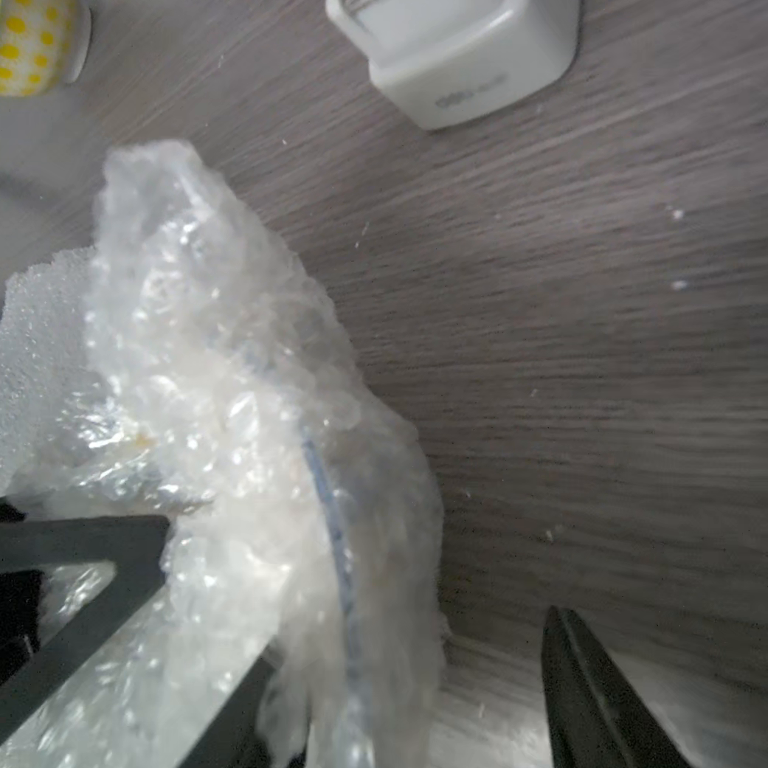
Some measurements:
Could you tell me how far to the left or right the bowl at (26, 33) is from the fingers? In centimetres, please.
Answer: 27.2cm left
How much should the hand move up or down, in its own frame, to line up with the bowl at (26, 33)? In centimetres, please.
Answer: 11.5cm up
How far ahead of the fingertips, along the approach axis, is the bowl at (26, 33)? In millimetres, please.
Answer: Approx. 303mm
